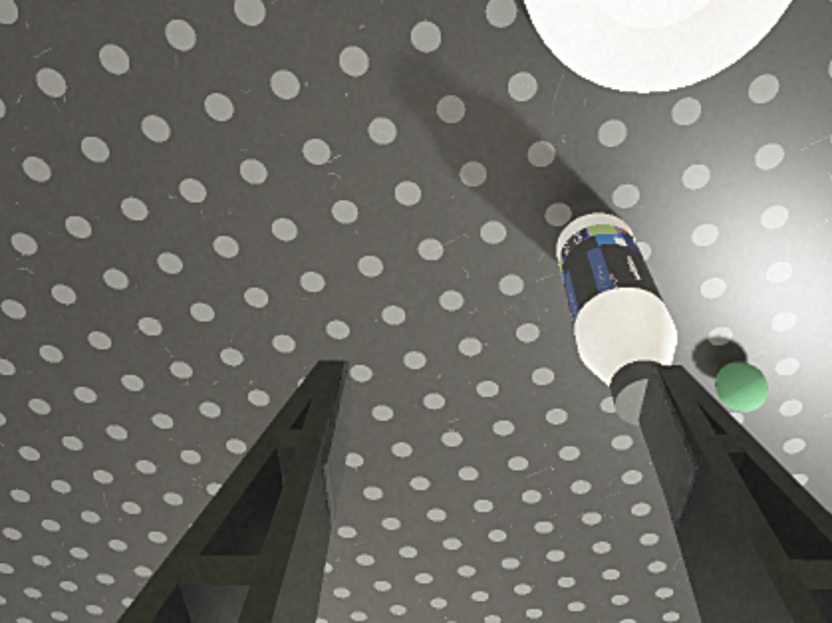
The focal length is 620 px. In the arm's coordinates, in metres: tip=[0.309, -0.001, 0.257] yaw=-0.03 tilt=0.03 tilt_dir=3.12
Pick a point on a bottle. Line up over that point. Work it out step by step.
Bottle: pixel (614, 308)
Spot straight below the gripper: (481, 48)
Gap right in the picture ~ 0.072 m
Gap up in the picture ~ -0.105 m
Picture right, in the arm's axes = (cos(yaw), sin(yaw)) = (cos(-0.03), sin(-0.03)) = (1.000, -0.030)
Picture up, in the arm's axes = (-sin(yaw), cos(yaw)) = (0.030, 1.000)
Move = gap right * picture right + gap up * picture up = 0.072 * (1.000, -0.030) + (-0.105) * (0.030, 1.000) = (0.069, -0.107) m
New position = tip + move = (0.309, -0.001) + (0.069, -0.107) = (0.378, -0.108) m
Distance to move = sqrt(0.069**2 + (-0.107)**2) = 0.127 m
Lined up already (within 0.02 m)? 0.127 >= 0.02, so no
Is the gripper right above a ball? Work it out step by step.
Ball: pixel (741, 385)
Spot straight below the gripper: (481, 48)
Gap right in the picture ~ 0.194 m
Gap up in the picture ~ -0.219 m
Picture right, in the arm's axes = (cos(yaw), sin(yaw)) = (cos(-0.03), sin(-0.03)) = (1.000, -0.030)
Picture up, in the arm's axes = (-sin(yaw), cos(yaw)) = (0.030, 1.000)
Move = gap right * picture right + gap up * picture up = 0.194 * (1.000, -0.030) + (-0.219) * (0.030, 1.000) = (0.187, -0.225) m
New position = tip + move = (0.309, -0.001) + (0.187, -0.225) = (0.496, -0.226) m
Distance to move = sqrt(0.187**2 + (-0.225)**2) = 0.293 m
Lined up (within 0.02 m)? 0.293 >= 0.02, so no
